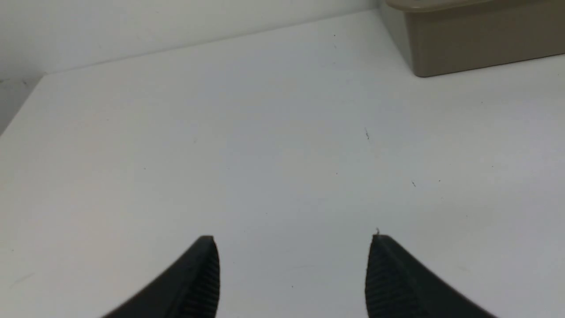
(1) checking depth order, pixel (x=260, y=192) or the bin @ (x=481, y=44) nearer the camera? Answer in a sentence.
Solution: Checking pixel (x=260, y=192) against the bin @ (x=481, y=44), the one with less depth is pixel (x=260, y=192).
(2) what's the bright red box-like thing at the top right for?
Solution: It's not red, it's brownish-grey; can't tell its use.
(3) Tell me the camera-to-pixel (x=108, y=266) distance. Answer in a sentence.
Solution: The range from the camera to pixel (x=108, y=266) is 29.2 centimetres.
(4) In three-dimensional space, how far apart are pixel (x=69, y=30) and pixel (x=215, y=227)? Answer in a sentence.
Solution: distance from pixel (x=69, y=30) to pixel (x=215, y=227) is roughly 38.0 centimetres
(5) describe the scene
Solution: A mostly bare white surface with a few small dark marks and scuffs on it. Two black gripper fingers come in from the bottom edge, and part of a brownish-grey box-like object shows at the top right.
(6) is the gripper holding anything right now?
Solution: No, nothing between the fingers.
